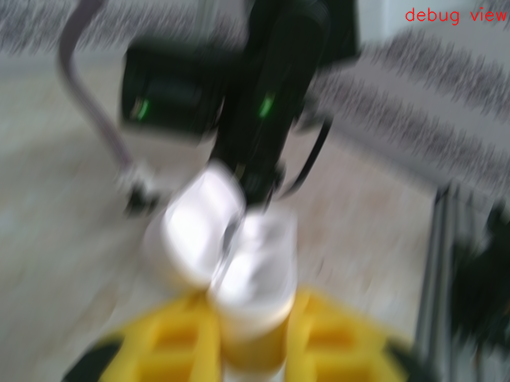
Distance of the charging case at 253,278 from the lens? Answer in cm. 8.3
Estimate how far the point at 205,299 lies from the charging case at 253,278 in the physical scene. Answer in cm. 1.4
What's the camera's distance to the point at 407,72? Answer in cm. 65.2
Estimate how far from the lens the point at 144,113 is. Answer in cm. 21.4
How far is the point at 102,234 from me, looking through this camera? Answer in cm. 33.9
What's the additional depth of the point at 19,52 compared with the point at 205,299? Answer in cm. 43.9
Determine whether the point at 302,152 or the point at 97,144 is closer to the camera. point at 97,144
